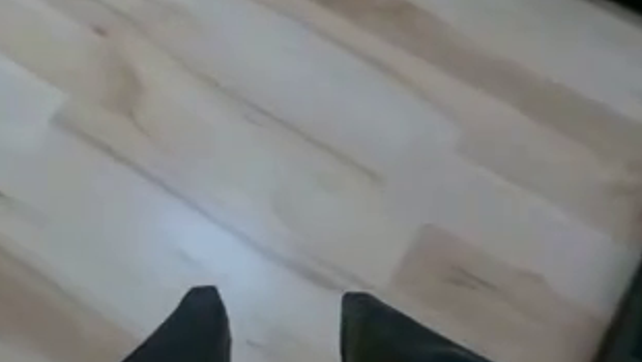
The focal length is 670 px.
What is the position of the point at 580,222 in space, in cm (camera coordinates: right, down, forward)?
(14.1, 2.3, 39.2)

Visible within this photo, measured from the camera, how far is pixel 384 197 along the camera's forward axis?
1.270 ft

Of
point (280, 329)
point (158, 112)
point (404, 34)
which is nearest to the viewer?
point (280, 329)

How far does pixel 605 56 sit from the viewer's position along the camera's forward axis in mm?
431

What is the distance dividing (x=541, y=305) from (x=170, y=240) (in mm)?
202

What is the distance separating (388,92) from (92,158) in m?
0.179

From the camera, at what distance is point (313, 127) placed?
39.9 centimetres

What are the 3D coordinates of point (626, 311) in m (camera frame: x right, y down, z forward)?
(0.155, 0.068, 0.368)

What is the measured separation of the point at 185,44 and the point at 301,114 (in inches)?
3.36

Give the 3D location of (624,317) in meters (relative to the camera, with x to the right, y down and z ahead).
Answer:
(0.153, 0.070, 0.365)

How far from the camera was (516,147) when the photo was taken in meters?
0.405

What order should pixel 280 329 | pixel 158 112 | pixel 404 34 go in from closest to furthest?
1. pixel 280 329
2. pixel 158 112
3. pixel 404 34

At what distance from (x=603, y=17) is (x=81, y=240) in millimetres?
341

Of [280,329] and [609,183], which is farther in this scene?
[609,183]

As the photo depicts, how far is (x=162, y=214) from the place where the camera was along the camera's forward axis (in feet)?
1.221

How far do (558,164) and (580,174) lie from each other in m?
0.013

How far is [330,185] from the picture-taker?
0.387m

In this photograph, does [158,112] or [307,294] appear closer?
[307,294]

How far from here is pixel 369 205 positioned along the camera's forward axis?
1.263ft

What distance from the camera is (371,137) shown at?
0.400 metres

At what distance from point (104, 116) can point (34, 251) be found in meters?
0.090

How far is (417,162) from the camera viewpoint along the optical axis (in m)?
0.397
